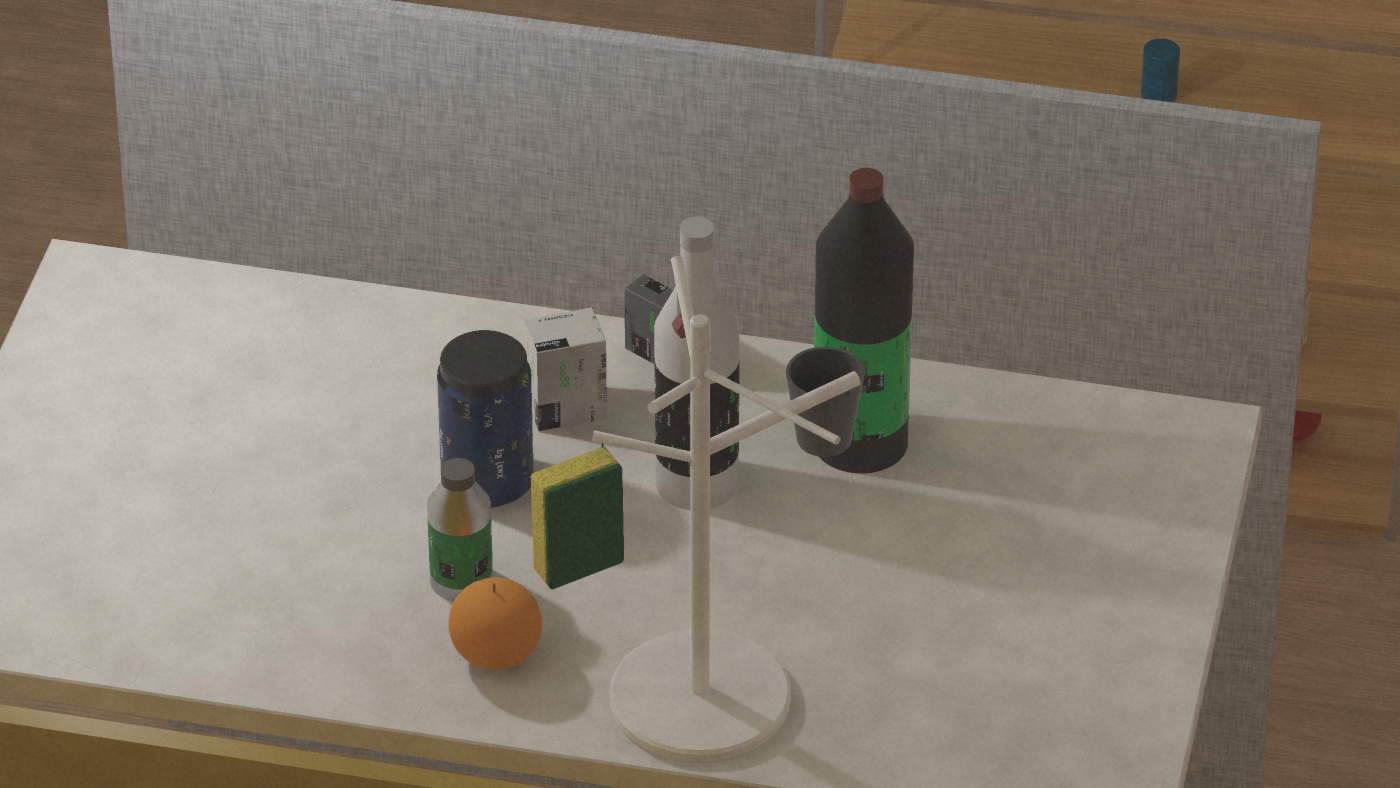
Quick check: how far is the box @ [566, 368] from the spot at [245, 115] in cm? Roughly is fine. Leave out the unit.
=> 60
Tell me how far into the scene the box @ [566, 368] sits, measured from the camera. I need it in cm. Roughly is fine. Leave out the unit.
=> 536
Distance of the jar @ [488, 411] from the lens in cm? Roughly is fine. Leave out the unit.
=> 524
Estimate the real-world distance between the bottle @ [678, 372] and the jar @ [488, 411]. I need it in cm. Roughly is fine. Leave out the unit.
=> 17
